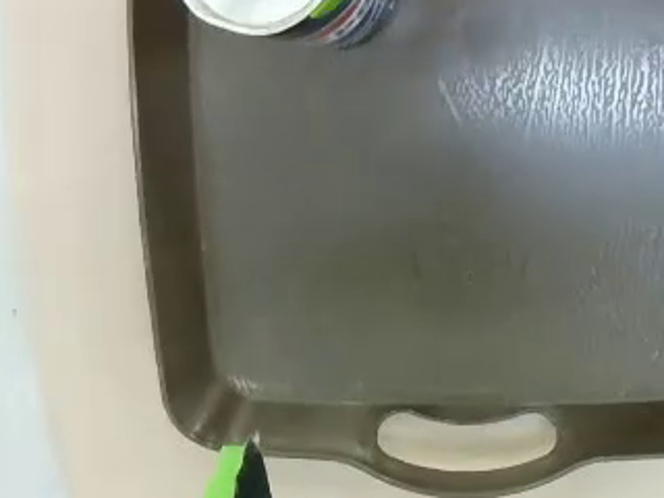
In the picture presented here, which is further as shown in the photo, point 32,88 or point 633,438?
point 32,88

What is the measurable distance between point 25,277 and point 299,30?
0.244 metres

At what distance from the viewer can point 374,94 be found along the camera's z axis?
1.068ft

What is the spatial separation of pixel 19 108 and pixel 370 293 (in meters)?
0.204

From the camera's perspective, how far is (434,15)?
312 millimetres

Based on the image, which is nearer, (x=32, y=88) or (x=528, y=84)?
(x=528, y=84)

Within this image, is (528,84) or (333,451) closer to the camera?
(528,84)

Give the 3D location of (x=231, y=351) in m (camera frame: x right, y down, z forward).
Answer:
(-0.051, 0.051, 0.371)

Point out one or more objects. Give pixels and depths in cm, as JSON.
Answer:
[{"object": "long glossy brown tray", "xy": [459, 231], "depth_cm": 33.3}]

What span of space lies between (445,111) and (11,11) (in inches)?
9.00

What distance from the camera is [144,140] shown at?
1.079 feet

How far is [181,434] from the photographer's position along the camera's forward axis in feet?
1.170

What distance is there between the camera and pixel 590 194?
0.317 metres

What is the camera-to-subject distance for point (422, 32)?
315 mm

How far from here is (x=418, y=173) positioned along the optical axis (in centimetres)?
33.0

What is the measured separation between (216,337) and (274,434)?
5.6 cm

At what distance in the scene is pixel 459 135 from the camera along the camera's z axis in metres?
0.322

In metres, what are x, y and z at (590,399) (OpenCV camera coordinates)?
(0.122, 0.073, 0.340)
